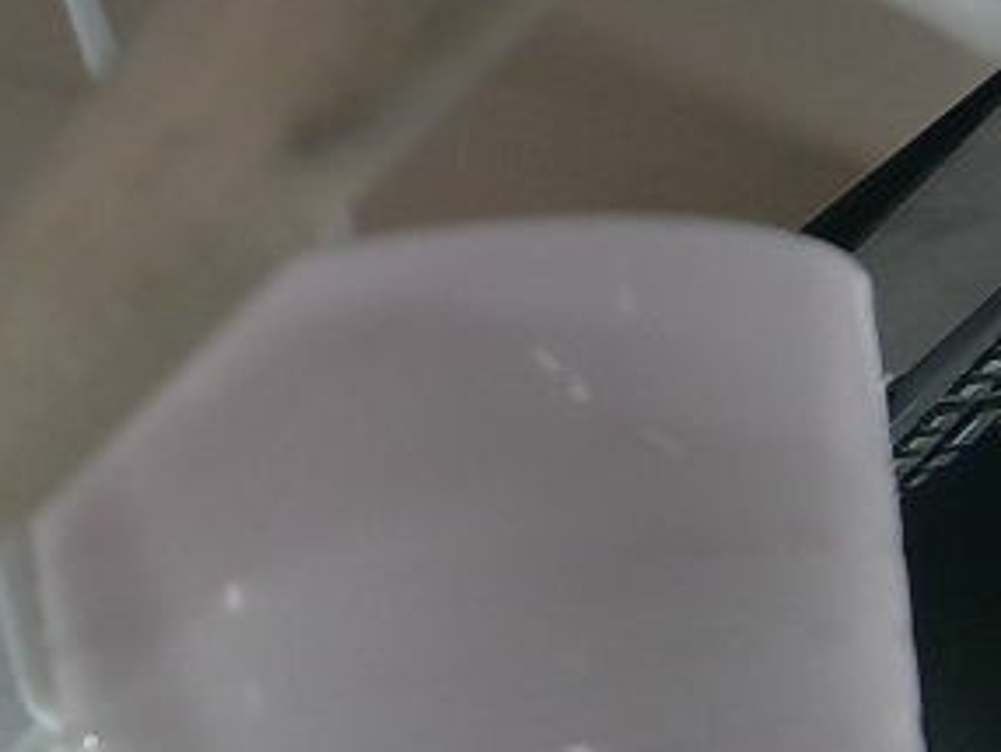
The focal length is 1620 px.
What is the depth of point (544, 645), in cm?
9.3
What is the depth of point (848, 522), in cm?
10.8
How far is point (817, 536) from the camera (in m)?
0.10
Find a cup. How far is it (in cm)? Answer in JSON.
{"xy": [474, 613], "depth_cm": 9.3}
